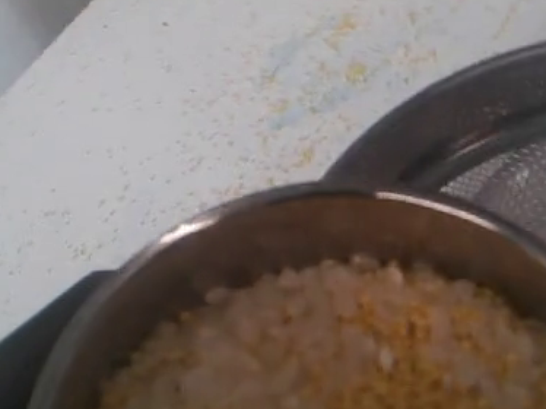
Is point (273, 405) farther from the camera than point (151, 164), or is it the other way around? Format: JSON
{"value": "point (151, 164)"}
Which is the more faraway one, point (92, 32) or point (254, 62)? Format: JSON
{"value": "point (92, 32)"}
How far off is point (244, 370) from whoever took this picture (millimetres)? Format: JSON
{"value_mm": 93}
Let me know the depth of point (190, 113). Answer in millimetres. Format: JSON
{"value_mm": 370}
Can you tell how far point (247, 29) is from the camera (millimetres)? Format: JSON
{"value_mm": 379}
